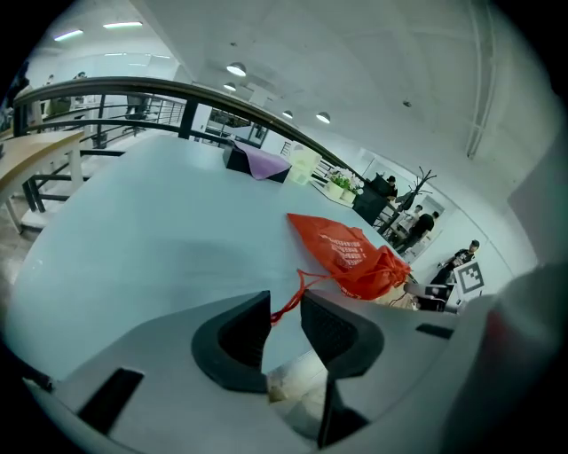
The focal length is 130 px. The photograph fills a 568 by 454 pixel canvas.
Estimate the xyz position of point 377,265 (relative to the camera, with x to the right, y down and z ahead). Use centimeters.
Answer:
(14.5, 6.3, 18.4)

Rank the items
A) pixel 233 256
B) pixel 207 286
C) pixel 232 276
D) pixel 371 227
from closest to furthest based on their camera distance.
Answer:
pixel 207 286 → pixel 232 276 → pixel 233 256 → pixel 371 227

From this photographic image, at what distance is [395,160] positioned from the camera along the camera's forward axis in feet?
9.681

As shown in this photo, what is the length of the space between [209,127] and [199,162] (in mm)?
6565

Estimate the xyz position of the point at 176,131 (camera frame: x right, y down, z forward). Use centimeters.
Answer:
(-55.9, -48.3, 48.8)

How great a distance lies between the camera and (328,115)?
3.525 metres

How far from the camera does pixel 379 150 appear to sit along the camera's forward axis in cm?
326.9

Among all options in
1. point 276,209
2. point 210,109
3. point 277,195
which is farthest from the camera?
point 210,109

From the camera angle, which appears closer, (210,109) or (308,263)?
(308,263)

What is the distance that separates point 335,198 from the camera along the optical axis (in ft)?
2.625

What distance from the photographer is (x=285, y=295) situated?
0.164 m

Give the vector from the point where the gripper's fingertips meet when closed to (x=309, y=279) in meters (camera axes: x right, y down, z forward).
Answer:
(0.030, 0.033, 0.095)

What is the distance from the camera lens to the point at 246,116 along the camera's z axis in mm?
594

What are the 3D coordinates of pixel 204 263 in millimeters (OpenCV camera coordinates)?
(-98, 46, 145)

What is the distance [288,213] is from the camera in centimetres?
33.9

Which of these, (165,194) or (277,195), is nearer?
(165,194)

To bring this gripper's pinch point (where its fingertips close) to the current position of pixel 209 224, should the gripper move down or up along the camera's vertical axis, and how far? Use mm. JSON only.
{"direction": "up", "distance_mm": 55}

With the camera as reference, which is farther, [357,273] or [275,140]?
[275,140]

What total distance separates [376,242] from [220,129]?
22.203 ft

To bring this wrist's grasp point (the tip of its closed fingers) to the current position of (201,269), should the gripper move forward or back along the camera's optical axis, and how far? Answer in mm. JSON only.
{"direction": "forward", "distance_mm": 27}

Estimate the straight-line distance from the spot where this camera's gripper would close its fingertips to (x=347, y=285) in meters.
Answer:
0.109

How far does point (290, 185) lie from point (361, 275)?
0.486 m

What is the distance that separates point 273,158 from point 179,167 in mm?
325

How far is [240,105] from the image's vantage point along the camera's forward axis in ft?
1.758

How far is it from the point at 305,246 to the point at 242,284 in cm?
15.6

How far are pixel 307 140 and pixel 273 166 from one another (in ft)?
1.743

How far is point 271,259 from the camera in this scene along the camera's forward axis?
0.673 feet
